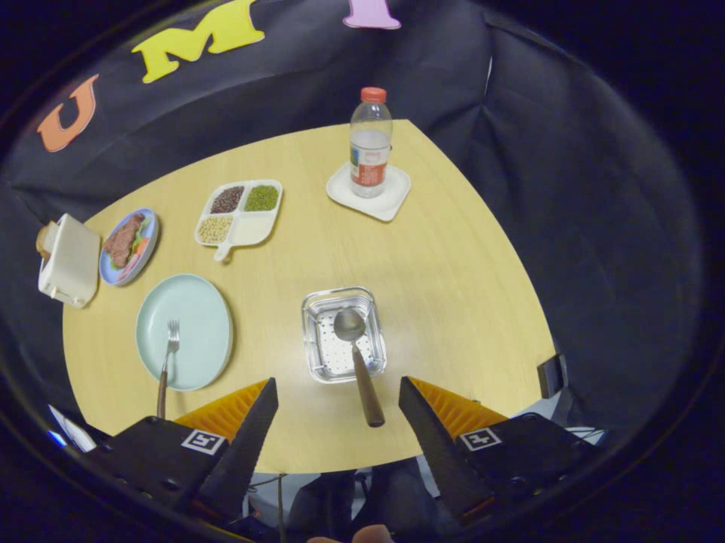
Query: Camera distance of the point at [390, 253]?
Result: The point at [390, 253] appears at a camera distance of 37 centimeters.
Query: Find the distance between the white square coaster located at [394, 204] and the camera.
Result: From the lens, the white square coaster located at [394, 204] is about 41 centimeters away.
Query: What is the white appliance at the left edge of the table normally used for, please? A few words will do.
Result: Toasting bread.
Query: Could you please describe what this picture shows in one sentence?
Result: A wide-angle view from above a light wooden table shows a gripper's two jaws near the bottom, with a plate and fork, a spoon on a clear container, a divided dish, a plate of food, a toaster and a bottle on the table.
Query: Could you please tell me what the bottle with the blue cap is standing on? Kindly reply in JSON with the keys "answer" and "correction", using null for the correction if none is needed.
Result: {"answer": "a white square dish or coaster", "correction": "The bottle's cap is red, not blue."}
